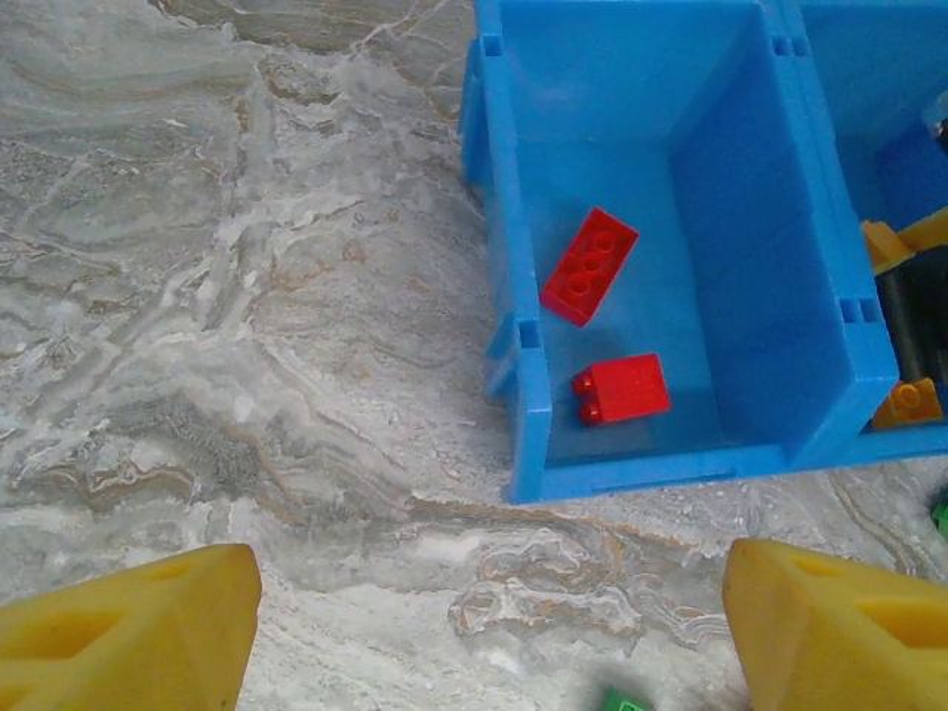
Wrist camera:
If the blue tray near (742,132) stays put, which way does the red lego near (587,270) go to reach it, right or left?

Right.

In the camera image, is the red lego near (587,270) up or down from the blue tray near (742,132)?

Down.

